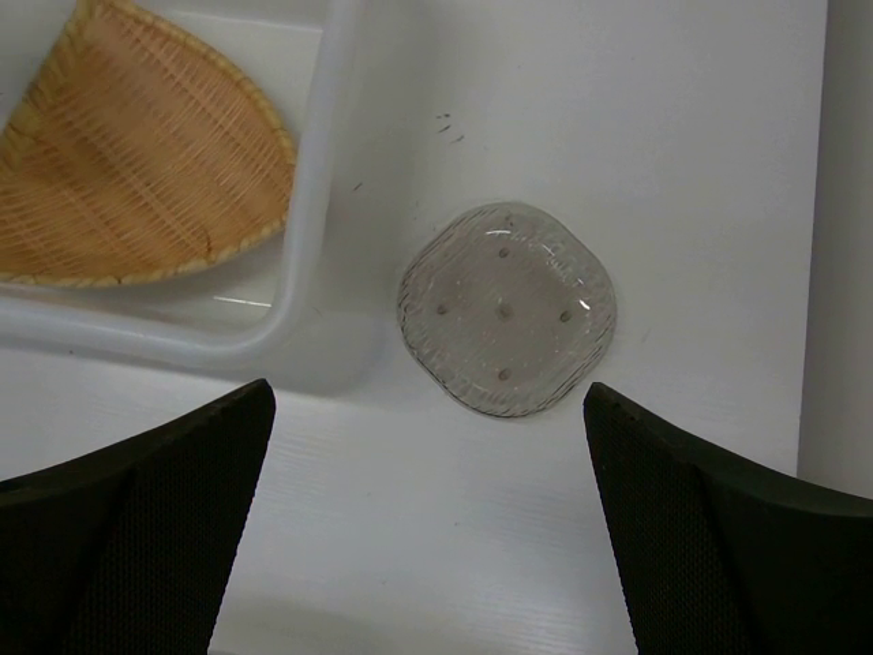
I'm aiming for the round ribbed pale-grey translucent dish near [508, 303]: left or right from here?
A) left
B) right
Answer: B
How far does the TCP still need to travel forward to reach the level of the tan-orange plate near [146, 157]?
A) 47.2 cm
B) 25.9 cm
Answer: B
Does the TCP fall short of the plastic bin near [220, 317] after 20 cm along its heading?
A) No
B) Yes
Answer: A
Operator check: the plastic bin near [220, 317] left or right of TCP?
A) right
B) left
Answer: B
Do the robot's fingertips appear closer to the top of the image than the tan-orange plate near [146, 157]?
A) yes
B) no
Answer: B
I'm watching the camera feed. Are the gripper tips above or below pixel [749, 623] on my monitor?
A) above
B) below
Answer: A
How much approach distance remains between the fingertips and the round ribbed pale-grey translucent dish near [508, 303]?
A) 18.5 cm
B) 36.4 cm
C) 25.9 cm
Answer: A
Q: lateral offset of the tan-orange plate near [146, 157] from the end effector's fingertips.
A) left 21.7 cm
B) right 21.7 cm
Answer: A
